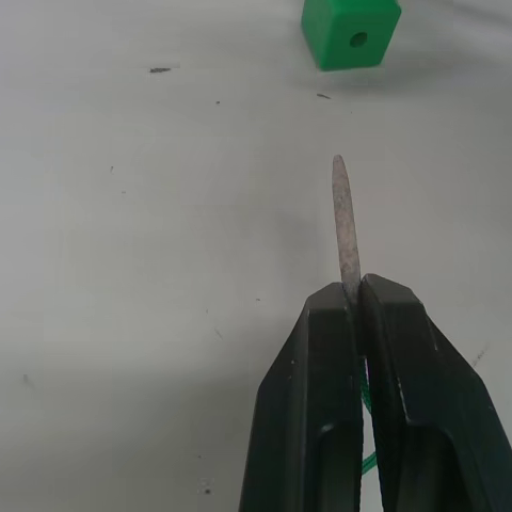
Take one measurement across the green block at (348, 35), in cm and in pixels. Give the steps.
Real size ≈ 3.6 cm
Edges: (303, 35), (392, 35)
Apparent size = 392 - 303 = 89 px
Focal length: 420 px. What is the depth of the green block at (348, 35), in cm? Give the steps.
Depth = focal length × real size / apparent size = 420 × 3.6 / 89 = 17.0 cm
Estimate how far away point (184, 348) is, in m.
0.114
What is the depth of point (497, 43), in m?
0.199
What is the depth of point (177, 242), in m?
0.126
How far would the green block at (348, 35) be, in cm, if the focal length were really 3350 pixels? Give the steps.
Depth = focal length × real size / apparent size = 3350 × 3.6 / 89 = 135.5 cm
